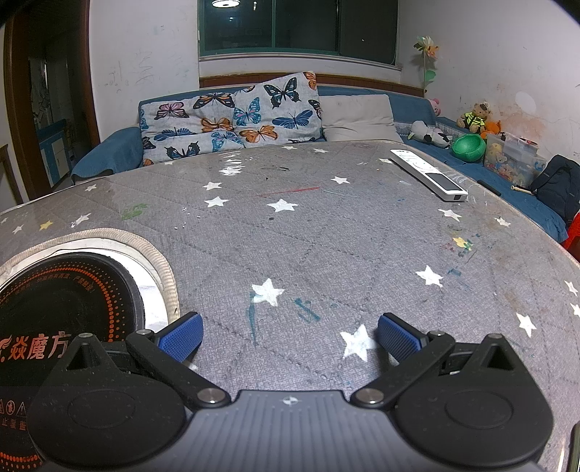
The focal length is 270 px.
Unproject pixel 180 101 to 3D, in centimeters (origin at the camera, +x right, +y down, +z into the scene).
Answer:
(-66.1, -90.0, 133.9)

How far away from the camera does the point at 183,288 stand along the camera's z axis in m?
0.180

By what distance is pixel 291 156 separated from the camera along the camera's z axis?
0.402 m

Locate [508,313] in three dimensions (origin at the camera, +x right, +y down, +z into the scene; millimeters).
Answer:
(171, 48, 155)

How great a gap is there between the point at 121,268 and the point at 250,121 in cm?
154.3

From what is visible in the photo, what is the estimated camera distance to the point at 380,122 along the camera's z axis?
170.5 centimetres

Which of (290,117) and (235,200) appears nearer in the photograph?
(235,200)

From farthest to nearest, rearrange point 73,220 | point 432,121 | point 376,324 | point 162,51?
point 432,121 → point 162,51 → point 73,220 → point 376,324

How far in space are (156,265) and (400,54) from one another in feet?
10.487

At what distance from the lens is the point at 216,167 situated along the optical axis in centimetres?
36.6

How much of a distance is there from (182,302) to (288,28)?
9.046ft

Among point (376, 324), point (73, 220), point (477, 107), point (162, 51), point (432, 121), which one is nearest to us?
point (376, 324)

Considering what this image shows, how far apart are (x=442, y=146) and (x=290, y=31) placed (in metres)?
1.746

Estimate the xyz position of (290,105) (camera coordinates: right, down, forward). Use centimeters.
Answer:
(-0.2, -92.6, 152.7)

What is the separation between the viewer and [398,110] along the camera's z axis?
178.5cm

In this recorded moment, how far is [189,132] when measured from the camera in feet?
4.555

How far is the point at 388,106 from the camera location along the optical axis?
1.696 metres

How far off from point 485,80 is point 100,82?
9.236 ft

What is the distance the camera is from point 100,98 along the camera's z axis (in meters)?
1.293

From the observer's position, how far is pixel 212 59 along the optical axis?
1.817 m

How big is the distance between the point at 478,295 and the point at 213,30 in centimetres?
270.7

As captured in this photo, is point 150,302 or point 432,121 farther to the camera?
point 432,121

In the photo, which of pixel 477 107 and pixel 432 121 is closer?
pixel 477 107
